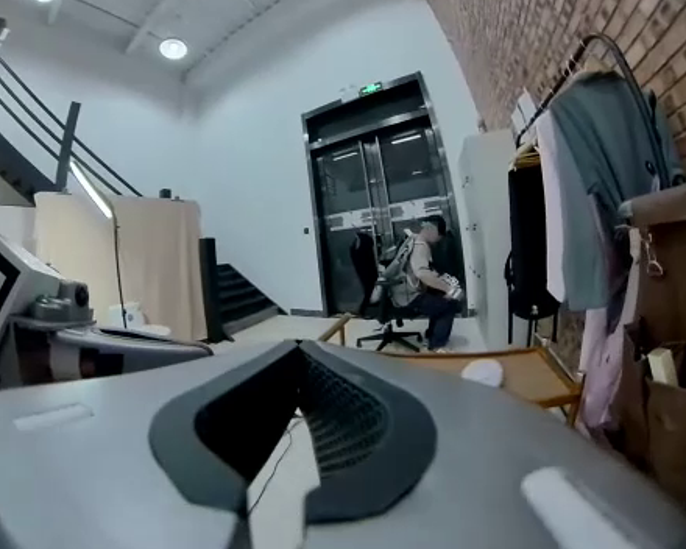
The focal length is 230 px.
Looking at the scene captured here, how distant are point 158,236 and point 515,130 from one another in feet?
12.245

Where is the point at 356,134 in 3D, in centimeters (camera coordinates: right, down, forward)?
(24.6, -199.4, 304.3)

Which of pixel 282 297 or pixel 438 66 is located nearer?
pixel 438 66

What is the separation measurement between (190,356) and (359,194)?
3.452 meters

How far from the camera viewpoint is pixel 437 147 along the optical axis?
274.6 centimetres

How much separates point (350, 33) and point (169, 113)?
158.06 inches

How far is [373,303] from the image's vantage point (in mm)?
2261

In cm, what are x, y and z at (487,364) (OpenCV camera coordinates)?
(42.1, 27.1, 65.8)

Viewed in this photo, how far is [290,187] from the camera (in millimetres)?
3484

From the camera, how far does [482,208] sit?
183.8 cm

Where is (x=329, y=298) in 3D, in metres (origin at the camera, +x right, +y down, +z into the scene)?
(-0.200, 0.376, 3.692)

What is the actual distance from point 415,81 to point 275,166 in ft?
8.288

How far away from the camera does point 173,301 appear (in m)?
2.409

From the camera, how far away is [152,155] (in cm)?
318.6

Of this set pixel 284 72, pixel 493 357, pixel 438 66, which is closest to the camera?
pixel 493 357

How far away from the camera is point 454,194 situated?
277.8 cm

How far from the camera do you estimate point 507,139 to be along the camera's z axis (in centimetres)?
163.8

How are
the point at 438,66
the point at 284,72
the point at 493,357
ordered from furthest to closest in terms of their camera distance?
the point at 284,72 > the point at 438,66 > the point at 493,357

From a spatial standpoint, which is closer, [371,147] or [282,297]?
[371,147]

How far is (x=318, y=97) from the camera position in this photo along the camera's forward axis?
301.9 centimetres

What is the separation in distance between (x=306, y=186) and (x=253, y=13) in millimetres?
3985

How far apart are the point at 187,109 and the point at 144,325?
4876 mm
